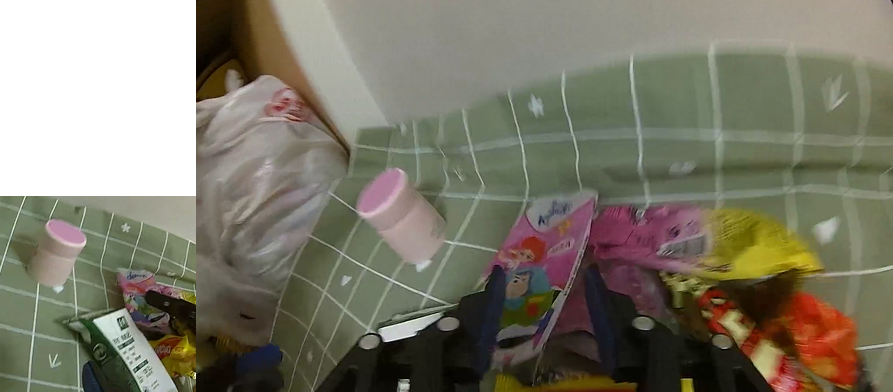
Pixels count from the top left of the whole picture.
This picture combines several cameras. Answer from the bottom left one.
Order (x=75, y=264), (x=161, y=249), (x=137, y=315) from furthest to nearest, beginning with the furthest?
(x=161, y=249) > (x=75, y=264) > (x=137, y=315)

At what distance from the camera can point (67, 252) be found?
23.0 centimetres

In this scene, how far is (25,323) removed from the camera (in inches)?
8.06

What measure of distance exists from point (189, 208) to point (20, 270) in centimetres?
29.8

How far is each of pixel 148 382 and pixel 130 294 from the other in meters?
0.117

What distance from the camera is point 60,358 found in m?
0.199

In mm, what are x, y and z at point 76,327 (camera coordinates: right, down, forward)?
(-23, 35, 227)

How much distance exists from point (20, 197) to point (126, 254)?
0.613 ft

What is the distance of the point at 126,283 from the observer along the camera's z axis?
29.8 centimetres

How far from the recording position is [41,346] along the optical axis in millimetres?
197

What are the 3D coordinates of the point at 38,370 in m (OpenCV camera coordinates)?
(-0.051, 0.068, 0.178)

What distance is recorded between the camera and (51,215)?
30.7 centimetres

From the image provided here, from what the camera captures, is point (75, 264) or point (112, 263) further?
point (112, 263)

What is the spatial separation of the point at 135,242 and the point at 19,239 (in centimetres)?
18.1

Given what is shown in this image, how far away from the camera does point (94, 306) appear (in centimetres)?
27.6

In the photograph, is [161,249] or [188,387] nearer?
[188,387]

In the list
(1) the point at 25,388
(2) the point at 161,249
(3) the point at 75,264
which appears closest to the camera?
(1) the point at 25,388

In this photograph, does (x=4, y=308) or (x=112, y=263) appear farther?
(x=112, y=263)

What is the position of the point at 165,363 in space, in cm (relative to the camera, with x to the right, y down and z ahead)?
(9.1, 8.4, 26.1)

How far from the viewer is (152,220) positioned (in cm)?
34.7

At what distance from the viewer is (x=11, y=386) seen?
0.508 feet

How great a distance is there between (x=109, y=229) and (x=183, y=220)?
0.140 metres

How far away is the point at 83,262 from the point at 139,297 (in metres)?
0.103
